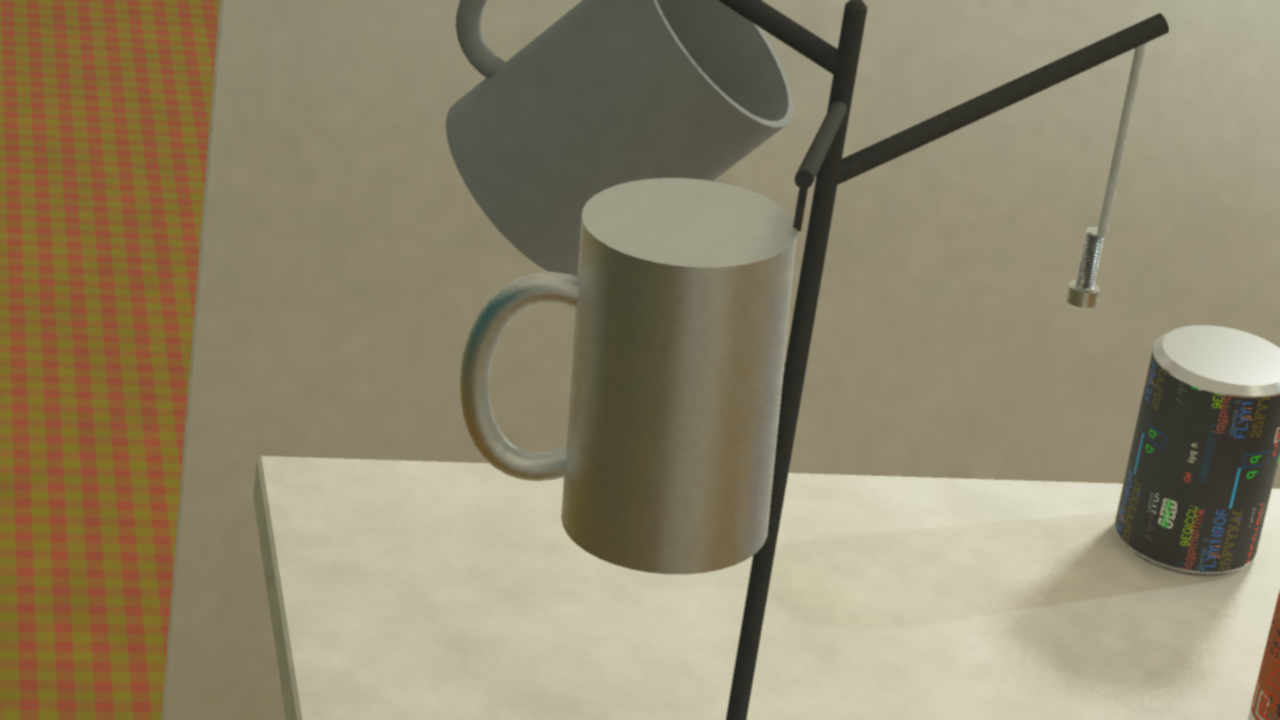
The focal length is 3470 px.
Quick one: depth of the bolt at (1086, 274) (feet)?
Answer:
roughly 4.5 feet
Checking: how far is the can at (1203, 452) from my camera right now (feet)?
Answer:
roughly 5.7 feet
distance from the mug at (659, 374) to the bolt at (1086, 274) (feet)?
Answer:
roughly 1.1 feet
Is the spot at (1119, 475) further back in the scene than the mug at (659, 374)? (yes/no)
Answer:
yes
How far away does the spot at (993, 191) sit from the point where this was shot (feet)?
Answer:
roughly 6.8 feet
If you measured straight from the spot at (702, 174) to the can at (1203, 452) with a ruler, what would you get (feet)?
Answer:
roughly 1.5 feet
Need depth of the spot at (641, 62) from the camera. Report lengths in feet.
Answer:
roughly 4.4 feet
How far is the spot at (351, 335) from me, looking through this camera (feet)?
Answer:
roughly 6.7 feet
